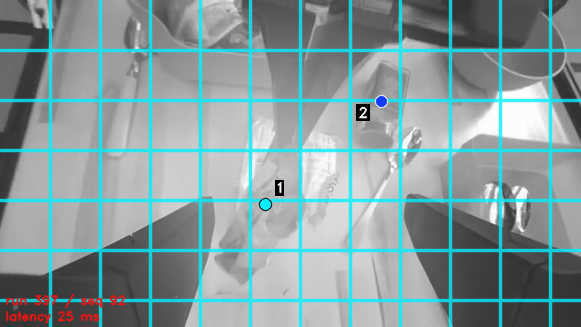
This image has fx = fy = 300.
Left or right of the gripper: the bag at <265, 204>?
It's left for the bag at <265, 204>.
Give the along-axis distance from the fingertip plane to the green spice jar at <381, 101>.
I'd say 25.4 cm.
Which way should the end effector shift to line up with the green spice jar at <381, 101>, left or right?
Right, no doubt.
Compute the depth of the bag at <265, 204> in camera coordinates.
It's about 15.2 cm away.
